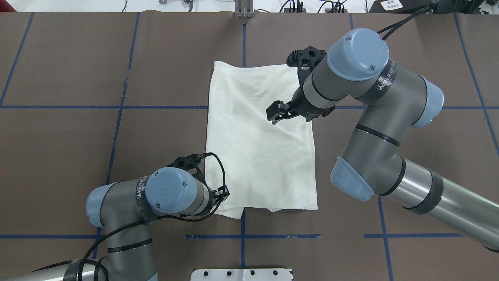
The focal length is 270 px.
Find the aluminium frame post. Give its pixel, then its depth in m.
(244, 8), 0.990 m
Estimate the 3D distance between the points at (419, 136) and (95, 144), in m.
1.02
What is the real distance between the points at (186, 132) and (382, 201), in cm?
62.2
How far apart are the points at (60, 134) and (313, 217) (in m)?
0.82
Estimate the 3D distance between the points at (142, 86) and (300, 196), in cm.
63.6
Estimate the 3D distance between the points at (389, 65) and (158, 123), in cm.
69.2
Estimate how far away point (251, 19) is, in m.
1.02
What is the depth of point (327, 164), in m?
0.83
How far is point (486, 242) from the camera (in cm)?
44.7
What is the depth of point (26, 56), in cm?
95.7
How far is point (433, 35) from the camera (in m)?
1.02
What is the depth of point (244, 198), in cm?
77.7
